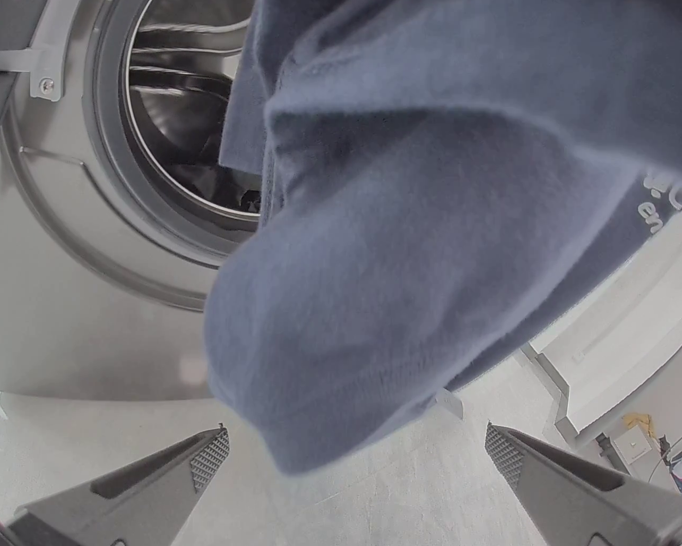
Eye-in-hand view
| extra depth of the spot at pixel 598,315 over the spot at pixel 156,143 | 1399 mm. |
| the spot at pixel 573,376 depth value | 1880 mm. |
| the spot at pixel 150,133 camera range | 361 mm. |
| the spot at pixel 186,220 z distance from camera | 218 mm. |
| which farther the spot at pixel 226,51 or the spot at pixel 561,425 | The spot at pixel 561,425. |
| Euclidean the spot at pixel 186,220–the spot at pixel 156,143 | 272 mm. |
